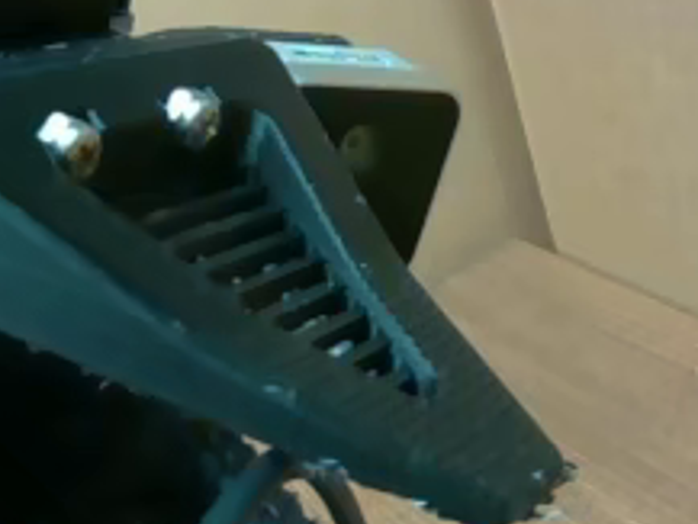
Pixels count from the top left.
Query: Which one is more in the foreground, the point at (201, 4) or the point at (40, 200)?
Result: The point at (40, 200) sits closer.
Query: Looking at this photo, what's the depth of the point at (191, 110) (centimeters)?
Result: Depth: 13.1 cm.
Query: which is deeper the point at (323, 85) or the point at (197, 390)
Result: I'd go with the point at (323, 85).
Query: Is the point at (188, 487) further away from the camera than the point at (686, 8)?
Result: no
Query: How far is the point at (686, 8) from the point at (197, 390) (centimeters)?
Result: Around 65.0 cm, point to point.
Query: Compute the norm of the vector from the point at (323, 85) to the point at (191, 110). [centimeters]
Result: Close to 6.4 cm.
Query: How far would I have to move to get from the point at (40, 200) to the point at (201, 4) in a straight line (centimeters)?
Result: ~79.2 cm
